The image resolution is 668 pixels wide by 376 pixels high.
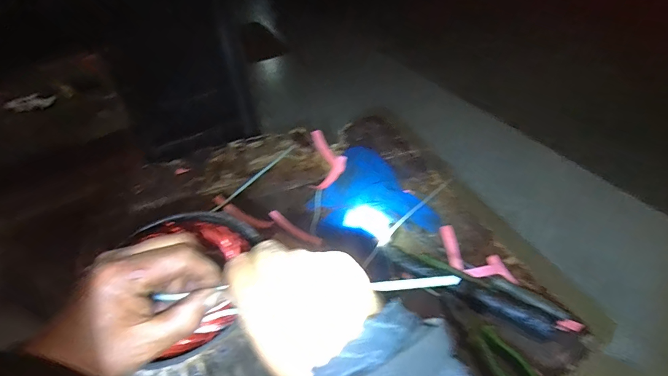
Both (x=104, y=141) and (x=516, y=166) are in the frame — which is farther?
(x=516, y=166)

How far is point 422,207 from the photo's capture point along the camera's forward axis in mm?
673

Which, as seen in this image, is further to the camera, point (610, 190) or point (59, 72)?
point (610, 190)

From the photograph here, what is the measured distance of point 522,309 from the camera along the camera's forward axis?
0.505 m

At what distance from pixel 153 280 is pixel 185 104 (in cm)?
103.7

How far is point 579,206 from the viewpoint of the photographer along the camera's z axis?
1.343m

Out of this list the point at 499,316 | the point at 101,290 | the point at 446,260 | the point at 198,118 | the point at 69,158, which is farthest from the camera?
the point at 198,118

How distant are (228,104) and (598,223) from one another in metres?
1.424

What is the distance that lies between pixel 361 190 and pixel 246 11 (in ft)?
2.555

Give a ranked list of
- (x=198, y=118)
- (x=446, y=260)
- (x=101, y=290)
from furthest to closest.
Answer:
(x=198, y=118), (x=446, y=260), (x=101, y=290)

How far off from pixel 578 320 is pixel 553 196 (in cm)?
107.5

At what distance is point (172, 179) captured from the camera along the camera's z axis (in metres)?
0.809

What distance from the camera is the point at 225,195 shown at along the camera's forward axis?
71.4 centimetres

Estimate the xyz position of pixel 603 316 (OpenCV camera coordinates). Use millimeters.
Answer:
(932, 444, 1213)

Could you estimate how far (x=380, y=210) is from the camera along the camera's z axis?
25.69 inches

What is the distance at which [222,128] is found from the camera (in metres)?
1.309

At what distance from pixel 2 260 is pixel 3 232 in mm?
86

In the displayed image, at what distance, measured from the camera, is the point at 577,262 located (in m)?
1.329

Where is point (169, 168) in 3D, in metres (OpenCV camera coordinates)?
(-0.390, -0.047, 0.832)

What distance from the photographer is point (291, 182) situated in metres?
0.784

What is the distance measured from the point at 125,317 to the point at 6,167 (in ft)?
2.034

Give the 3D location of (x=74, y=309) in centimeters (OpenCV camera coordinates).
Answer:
(-16.4, 7.6, 22.2)

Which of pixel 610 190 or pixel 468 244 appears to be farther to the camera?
pixel 610 190
